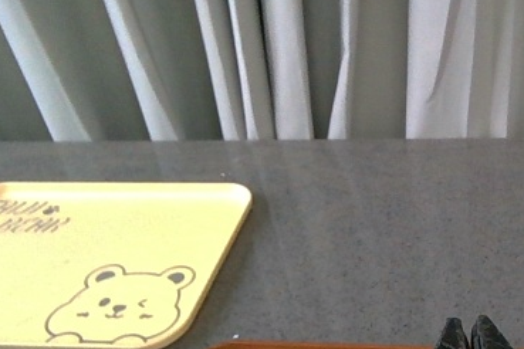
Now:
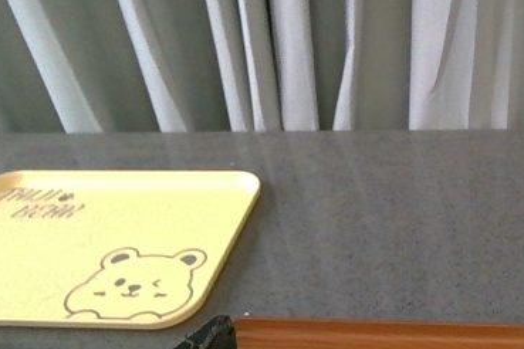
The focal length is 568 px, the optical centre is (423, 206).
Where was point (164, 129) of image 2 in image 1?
[154, 138]
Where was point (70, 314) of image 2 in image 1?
[51, 337]
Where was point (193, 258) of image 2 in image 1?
[181, 276]
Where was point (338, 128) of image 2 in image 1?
[333, 137]
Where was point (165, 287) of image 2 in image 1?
[151, 307]
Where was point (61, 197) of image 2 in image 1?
[46, 210]
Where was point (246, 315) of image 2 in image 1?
[234, 338]
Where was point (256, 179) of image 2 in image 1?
[247, 191]
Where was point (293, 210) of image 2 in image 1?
[285, 224]
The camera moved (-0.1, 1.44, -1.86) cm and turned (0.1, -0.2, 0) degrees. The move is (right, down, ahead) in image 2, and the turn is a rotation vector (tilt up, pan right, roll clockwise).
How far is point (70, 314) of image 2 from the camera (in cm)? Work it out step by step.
In image 1: (51, 337)
Lens distortion: small
With the camera's turn undone = (51, 337) rotated by (-0.1, 0.2, 0) degrees = (54, 338)
Shift in y = 338 - 314 = 24 px
Pixels from centre = 338 - 206 = 132 px
Depth = (focal length × move down - pixels from centre × move ahead) / shift = (568 × 1.44 - 132 × (-1.86)) / 24 = (817.92 - (-245.52)) / 24 = 1063.44 / 24 = 44.3 cm
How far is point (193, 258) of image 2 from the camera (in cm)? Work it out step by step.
In image 1: (181, 276)
Lens distortion: small
With the camera's turn undone = (181, 276) rotated by (-0.1, 0.2, 0) degrees = (183, 277)
Shift in y = 277 - 258 = 19 px
Pixels from centre = 277 - 206 = 71 px
Depth = (focal length × move down - pixels from centre × move ahead) / shift = (568 × 1.44 - 71 × (-1.86)) / 19 = (817.92 - (-132.06)) / 19 = 949.98 / 19 = 50.0 cm
